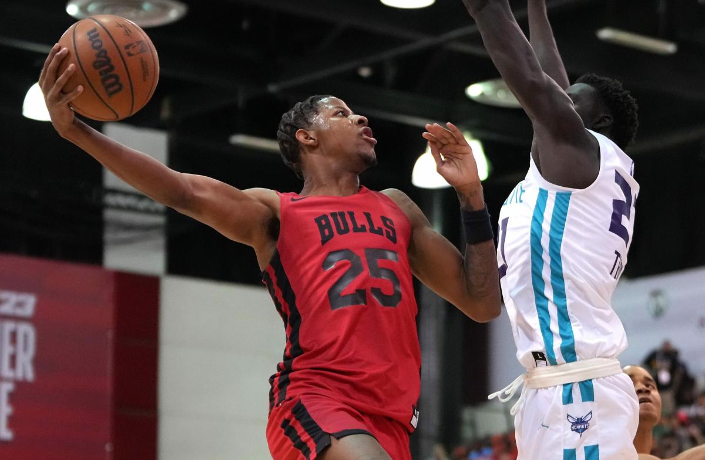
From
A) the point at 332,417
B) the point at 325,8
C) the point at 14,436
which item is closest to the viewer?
the point at 332,417

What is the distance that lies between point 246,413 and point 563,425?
17396 millimetres

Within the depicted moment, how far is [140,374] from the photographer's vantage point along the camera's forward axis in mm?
22789

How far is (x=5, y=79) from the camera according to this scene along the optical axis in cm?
2139

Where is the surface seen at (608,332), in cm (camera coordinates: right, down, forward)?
(88, 35, 707)

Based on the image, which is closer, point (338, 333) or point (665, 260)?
point (338, 333)

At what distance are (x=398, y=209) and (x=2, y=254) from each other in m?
13.7

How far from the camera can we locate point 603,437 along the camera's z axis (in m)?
6.81

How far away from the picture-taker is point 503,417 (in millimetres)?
24808

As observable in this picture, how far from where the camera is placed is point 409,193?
83.6 feet

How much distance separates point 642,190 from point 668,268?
1128mm

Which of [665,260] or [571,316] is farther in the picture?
[665,260]

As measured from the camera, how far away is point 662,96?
23155 millimetres

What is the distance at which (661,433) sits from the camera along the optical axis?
2084cm

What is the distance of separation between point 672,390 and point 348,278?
49.9 feet

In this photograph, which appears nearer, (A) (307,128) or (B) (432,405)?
(A) (307,128)

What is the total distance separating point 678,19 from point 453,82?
3.12 meters

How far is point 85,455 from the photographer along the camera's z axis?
2145 cm

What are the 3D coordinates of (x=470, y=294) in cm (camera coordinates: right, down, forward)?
(44, 24, 771)

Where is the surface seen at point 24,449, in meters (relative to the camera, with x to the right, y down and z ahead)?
(-3.27, 2.19, 20.63)

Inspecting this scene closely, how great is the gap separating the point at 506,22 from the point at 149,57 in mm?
1344

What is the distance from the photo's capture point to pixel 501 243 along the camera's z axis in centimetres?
746

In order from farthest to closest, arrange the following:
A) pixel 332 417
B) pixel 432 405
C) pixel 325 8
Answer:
pixel 432 405
pixel 325 8
pixel 332 417
